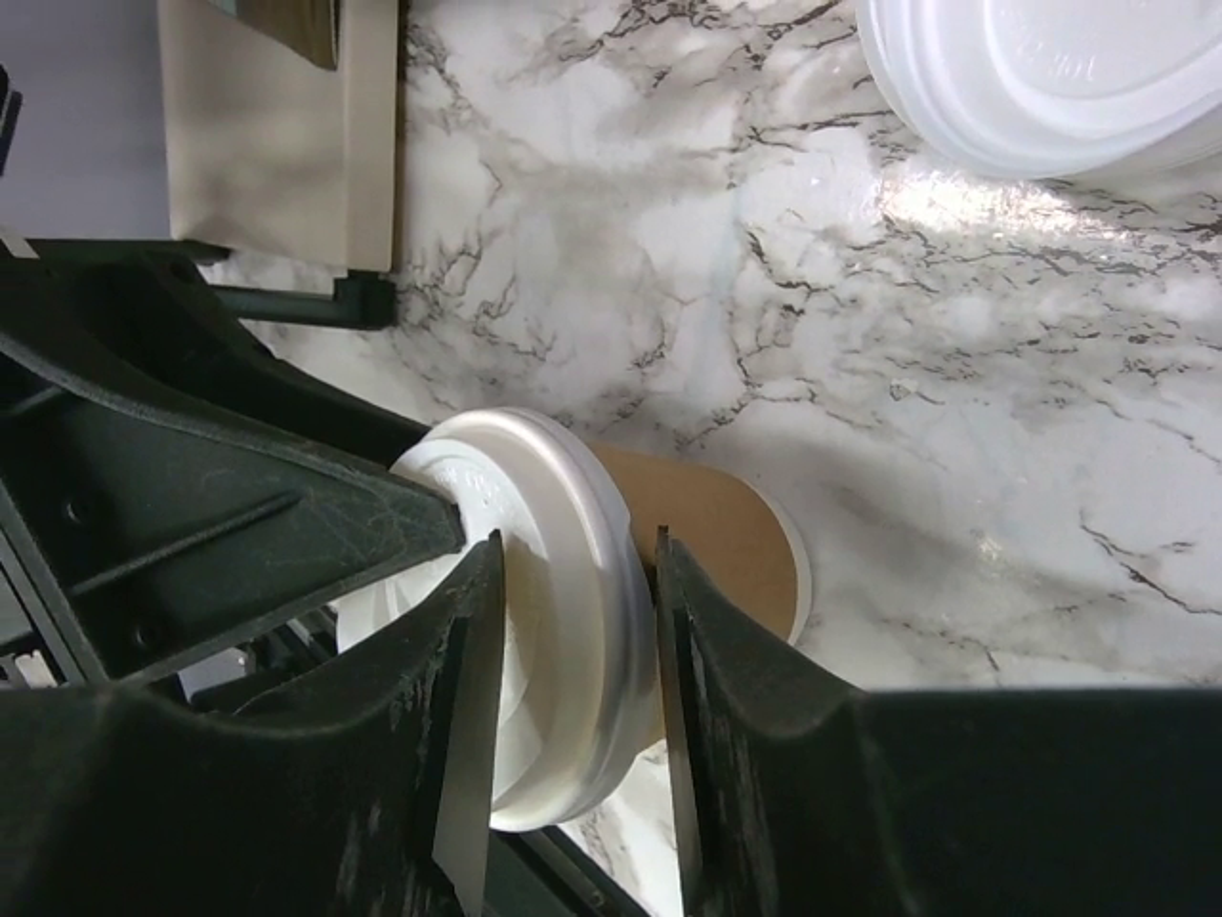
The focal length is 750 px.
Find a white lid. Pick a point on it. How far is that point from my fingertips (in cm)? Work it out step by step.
Where the fingertips would meet: at (585, 562), depth: about 14.9 cm
White lid: at (520, 476), depth: about 14.4 cm
Ahead = object depth - fingertip depth = 14.4 - 14.9 = -0.5 cm
Right of the fingertips: about -1.2 cm
Down from the fingertips: about -1.7 cm
Distance = sqrt(ahead^2 + right^2 + down^2) = sqrt((-0.5)^2 + (-1.2)^2 + (-1.7)^2) = 2.1 cm
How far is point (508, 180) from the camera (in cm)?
28.2
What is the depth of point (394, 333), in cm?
35.5
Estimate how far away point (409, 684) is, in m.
0.08
